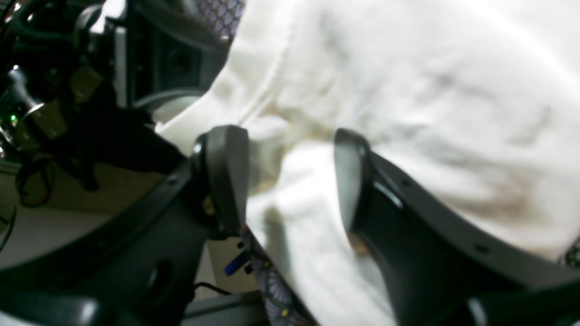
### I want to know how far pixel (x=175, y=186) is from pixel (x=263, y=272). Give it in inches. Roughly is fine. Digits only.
6

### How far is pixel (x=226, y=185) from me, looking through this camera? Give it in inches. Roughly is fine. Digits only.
3

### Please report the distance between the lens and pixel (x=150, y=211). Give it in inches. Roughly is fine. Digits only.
3

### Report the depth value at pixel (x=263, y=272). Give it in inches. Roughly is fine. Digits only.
8

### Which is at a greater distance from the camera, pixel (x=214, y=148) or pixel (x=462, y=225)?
pixel (x=214, y=148)

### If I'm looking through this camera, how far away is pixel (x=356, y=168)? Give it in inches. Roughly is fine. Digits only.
3

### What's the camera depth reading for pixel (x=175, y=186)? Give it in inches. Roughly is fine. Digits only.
3

